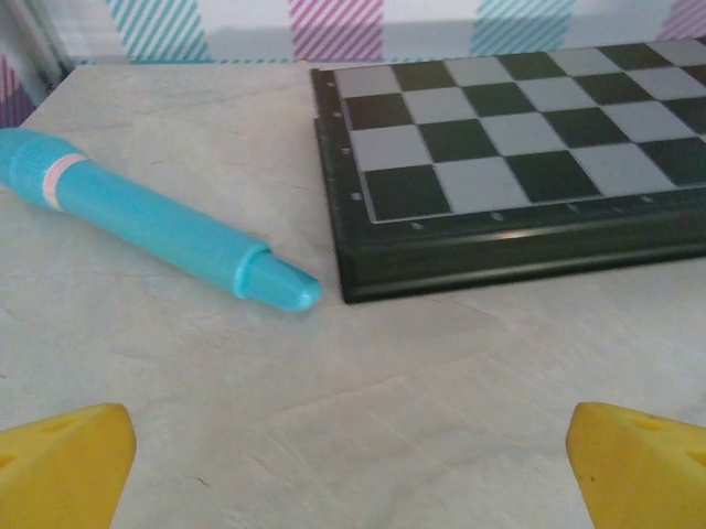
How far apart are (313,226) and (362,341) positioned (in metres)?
0.086

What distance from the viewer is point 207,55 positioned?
17.37 inches

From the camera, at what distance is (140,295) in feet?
0.777

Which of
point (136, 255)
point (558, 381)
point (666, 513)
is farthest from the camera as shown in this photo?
point (136, 255)

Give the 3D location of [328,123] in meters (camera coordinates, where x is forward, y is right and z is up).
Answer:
(0.267, -0.011, 0.088)

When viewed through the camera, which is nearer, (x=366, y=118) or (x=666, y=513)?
(x=666, y=513)

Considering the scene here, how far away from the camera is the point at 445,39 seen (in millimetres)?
420

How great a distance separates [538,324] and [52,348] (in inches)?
9.72

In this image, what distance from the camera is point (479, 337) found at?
0.215m

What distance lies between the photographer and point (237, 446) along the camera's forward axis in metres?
0.184

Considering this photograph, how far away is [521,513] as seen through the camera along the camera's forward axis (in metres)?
0.165

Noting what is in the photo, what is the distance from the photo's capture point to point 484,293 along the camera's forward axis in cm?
23.2

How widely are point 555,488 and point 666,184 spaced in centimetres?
16.5

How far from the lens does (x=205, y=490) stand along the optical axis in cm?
17.3

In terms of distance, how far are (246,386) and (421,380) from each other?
8.2 cm

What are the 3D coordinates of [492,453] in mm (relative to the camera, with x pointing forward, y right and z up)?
(180, 61, -78)

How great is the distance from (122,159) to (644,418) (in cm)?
34.4

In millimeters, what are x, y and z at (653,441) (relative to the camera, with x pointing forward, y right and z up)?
(71, 51, -29)

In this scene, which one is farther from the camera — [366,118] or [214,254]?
[366,118]

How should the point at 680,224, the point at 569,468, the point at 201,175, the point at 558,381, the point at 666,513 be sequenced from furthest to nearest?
the point at 201,175
the point at 680,224
the point at 558,381
the point at 569,468
the point at 666,513

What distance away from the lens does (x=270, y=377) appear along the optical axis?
0.204m

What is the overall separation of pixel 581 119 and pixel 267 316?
0.223m

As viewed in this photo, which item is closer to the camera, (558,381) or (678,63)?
(558,381)
